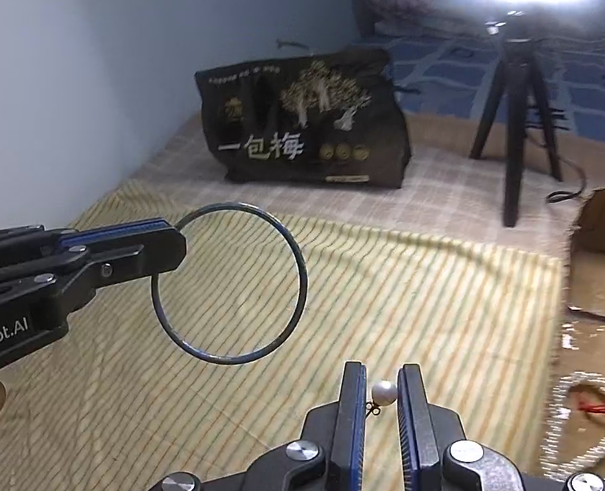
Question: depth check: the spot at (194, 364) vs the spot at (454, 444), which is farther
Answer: My answer is the spot at (194, 364).

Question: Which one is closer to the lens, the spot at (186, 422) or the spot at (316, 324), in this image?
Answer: Should be the spot at (186, 422).

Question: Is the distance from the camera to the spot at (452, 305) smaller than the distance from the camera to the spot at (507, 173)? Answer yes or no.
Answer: yes

